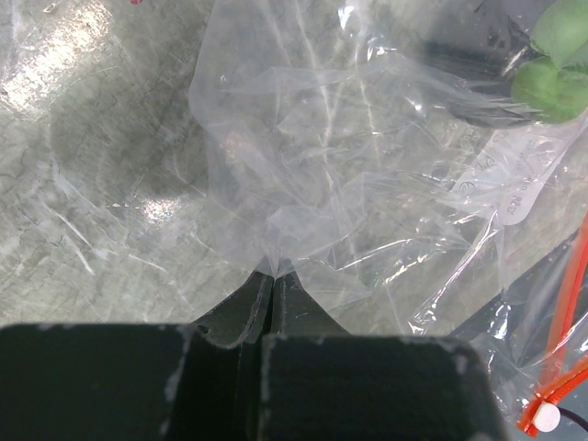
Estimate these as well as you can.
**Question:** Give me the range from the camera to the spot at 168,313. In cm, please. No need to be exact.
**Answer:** approx. 20 centimetres

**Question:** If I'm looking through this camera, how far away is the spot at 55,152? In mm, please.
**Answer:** approx. 148 millimetres

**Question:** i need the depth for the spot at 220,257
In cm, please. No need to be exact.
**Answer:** approx. 20 centimetres

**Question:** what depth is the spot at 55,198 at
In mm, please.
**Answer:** approx. 156 millimetres

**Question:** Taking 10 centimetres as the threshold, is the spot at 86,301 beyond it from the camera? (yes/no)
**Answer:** yes

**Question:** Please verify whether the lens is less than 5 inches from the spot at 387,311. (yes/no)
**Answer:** no

